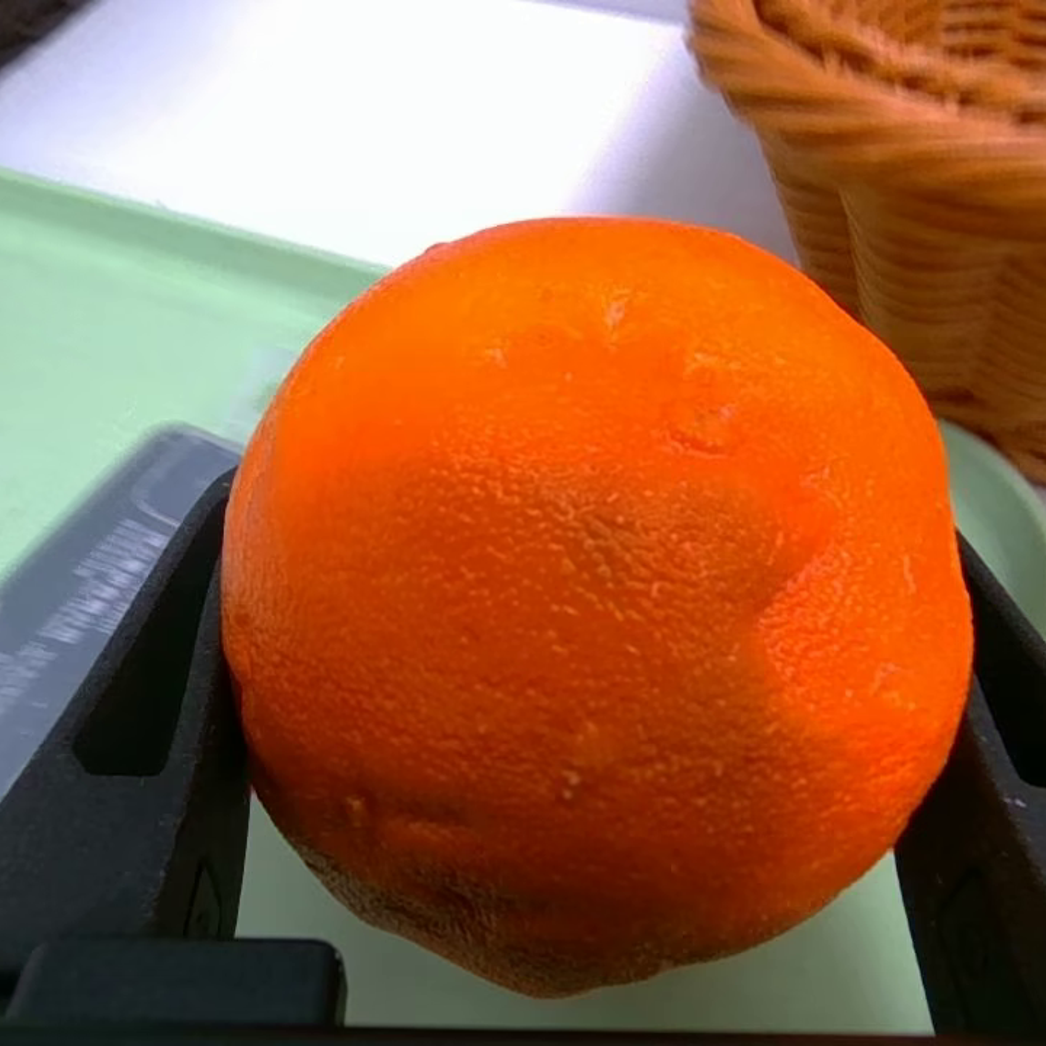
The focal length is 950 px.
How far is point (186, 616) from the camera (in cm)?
10.3
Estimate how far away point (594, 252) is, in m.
0.082
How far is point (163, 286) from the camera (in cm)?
23.8
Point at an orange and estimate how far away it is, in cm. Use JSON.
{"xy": [600, 615], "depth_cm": 7.0}
